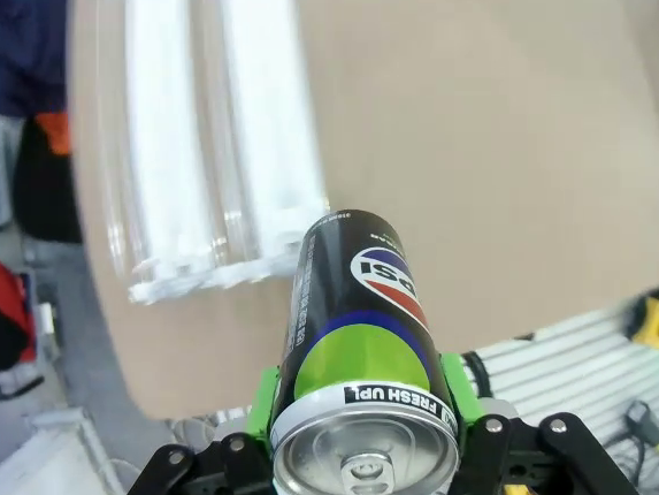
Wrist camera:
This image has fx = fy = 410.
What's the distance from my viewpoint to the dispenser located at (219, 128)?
407 mm
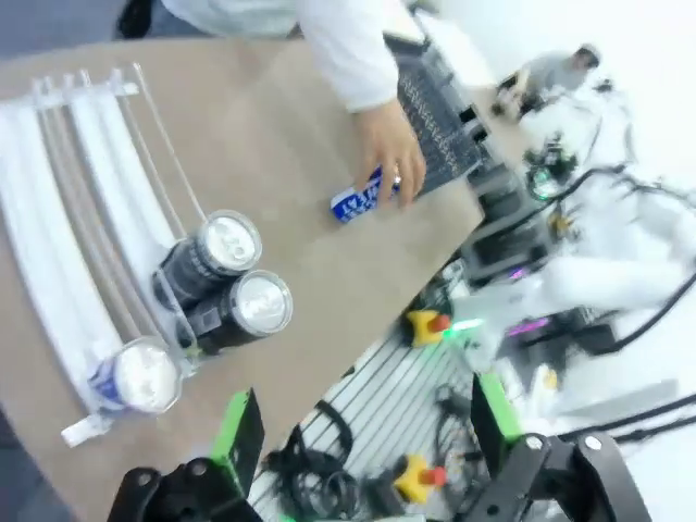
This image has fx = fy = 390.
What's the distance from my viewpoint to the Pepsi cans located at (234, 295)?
305 mm
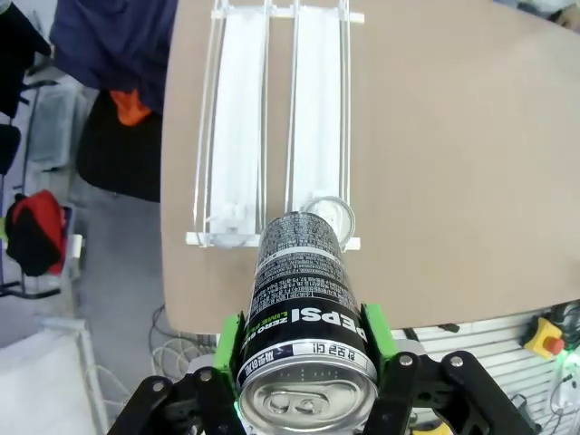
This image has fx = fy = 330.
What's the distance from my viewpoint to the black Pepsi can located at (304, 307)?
129 mm
